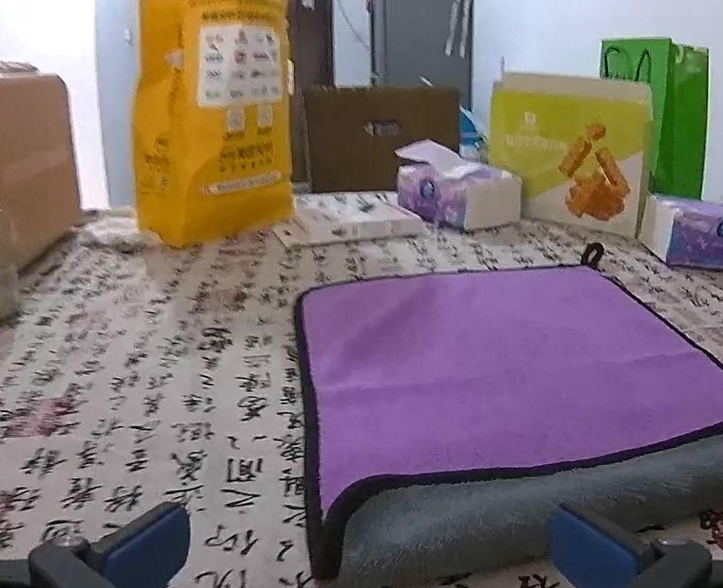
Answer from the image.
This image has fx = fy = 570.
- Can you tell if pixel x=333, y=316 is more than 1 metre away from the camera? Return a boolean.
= False
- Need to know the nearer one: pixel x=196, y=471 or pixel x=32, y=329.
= pixel x=196, y=471
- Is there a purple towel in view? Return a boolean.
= True
